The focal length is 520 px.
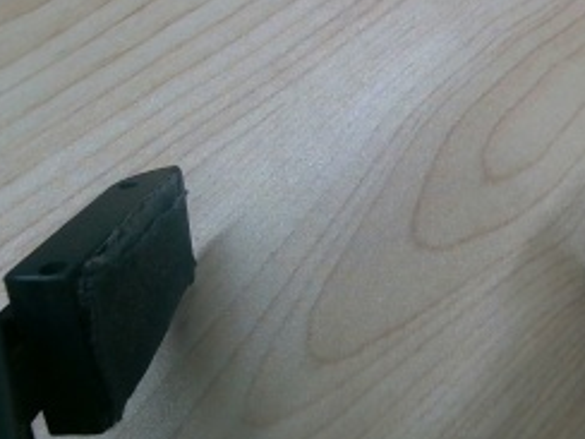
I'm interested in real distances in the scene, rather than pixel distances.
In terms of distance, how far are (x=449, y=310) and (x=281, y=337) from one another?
33 millimetres

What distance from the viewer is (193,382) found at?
0.099 meters

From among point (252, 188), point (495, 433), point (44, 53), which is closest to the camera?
point (495, 433)

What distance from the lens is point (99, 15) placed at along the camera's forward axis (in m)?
0.136

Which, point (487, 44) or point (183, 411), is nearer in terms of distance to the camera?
point (183, 411)

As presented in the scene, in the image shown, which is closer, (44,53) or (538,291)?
(538,291)

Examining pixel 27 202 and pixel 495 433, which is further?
pixel 27 202

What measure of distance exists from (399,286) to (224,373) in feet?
0.121

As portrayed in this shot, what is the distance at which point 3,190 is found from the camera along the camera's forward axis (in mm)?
118

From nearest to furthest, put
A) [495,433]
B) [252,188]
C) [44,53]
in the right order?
[495,433] < [252,188] < [44,53]

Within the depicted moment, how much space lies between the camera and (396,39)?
125mm

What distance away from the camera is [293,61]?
0.411 feet

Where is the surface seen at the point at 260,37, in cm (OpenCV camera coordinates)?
(-0.8, -4.5, 12.9)

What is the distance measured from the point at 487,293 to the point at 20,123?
0.109 meters

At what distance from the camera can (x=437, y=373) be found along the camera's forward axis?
0.094 m

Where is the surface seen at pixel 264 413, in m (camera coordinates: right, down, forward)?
(-0.005, 0.035, 0.096)

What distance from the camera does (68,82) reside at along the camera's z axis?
0.421 feet

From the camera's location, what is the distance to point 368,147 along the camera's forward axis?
0.114 meters

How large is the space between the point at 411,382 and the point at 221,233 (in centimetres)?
4.7

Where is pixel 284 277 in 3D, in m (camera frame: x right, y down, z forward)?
(-0.001, 0.011, 0.104)

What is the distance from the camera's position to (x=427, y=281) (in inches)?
3.98

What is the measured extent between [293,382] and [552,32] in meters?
0.104
